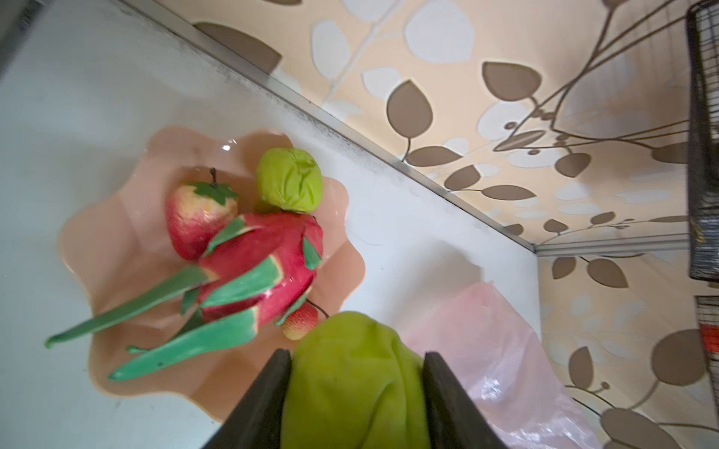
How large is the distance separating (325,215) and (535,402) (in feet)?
1.12

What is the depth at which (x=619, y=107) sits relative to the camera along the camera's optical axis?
12.79 inches

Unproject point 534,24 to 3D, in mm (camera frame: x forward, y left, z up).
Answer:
(251, -177, 189)

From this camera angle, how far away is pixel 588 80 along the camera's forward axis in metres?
0.30

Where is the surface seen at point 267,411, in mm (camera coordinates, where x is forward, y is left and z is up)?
(71, 26, -49)

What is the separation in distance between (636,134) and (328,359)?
0.53 meters

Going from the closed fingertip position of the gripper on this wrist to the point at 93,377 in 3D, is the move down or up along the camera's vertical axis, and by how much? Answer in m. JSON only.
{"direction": "down", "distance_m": 0.043}

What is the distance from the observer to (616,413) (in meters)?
0.65

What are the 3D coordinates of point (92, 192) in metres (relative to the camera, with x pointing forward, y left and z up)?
(0.222, 0.236, 0.027)

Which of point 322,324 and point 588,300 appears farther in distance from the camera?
point 588,300

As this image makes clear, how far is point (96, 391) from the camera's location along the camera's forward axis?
208 millimetres

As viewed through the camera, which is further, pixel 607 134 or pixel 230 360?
pixel 607 134

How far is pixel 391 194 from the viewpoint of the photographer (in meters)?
0.45

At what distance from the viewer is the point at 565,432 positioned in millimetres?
297

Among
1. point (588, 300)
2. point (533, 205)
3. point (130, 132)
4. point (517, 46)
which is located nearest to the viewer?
point (130, 132)

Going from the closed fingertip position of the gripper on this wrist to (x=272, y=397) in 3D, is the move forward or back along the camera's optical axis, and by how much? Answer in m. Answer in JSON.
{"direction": "back", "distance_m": 0.020}

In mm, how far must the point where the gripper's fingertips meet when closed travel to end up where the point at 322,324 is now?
20

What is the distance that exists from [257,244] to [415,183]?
364 millimetres

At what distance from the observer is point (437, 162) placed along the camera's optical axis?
50.4 centimetres

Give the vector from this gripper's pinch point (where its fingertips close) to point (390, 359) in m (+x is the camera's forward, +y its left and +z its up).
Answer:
(-0.011, -0.011, 0.009)

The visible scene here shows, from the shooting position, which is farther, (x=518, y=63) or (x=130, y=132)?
(x=518, y=63)

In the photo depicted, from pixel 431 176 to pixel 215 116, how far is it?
41.6 centimetres

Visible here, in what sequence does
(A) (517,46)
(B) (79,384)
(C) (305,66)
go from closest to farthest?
(B) (79,384) → (A) (517,46) → (C) (305,66)

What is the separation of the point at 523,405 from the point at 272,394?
37.0 centimetres

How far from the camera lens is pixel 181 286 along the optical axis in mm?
185

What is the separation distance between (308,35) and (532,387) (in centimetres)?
50.2

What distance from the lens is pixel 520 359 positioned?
34.8 cm
